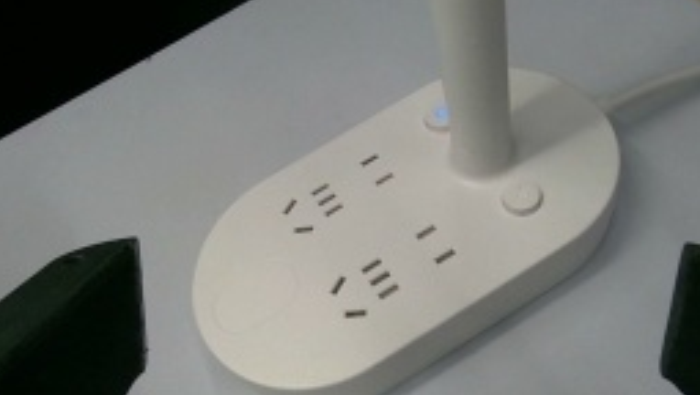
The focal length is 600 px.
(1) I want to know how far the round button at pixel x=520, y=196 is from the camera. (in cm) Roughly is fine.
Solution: ~22 cm.
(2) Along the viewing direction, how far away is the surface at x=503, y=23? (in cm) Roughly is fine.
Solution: ~18 cm.
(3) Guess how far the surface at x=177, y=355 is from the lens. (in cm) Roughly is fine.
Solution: ~26 cm.
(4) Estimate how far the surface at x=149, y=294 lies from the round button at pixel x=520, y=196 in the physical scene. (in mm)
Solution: ~174 mm.
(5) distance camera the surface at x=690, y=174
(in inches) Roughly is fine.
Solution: ~10 in.
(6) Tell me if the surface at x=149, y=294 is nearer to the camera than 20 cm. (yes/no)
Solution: No.
